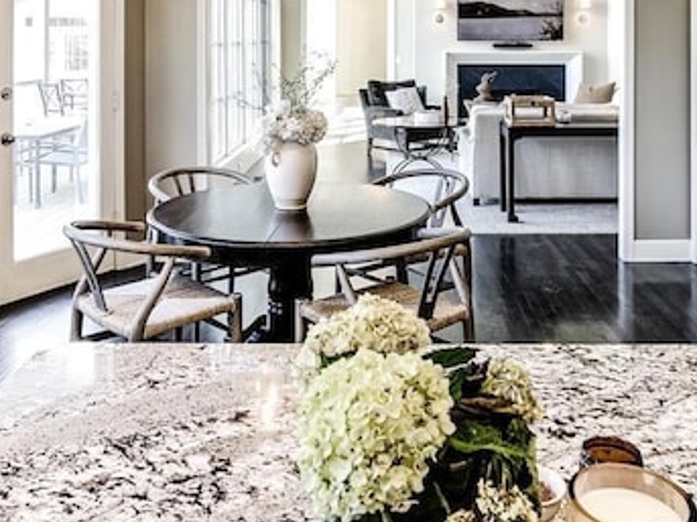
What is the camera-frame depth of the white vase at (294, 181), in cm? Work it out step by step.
Opposite edges: (290, 141), (290, 212)
True size across the view ~ 29.6 cm
Size in the image = 212 - 141 = 71 px
Focal length ~ 860 px
Distance = focal length * true size / size in the image = 860 * 29.6 / 71 = 358.5 cm
